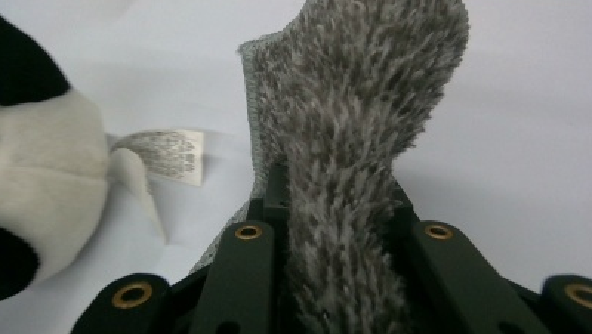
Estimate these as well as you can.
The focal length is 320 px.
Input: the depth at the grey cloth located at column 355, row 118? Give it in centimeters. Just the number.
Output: 7.7
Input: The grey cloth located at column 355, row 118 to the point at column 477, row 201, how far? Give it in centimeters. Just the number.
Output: 12.7
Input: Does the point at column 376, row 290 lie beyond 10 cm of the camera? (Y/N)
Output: N.
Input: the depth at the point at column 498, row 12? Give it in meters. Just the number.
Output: 0.220
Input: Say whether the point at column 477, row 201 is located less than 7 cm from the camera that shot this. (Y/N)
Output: N.
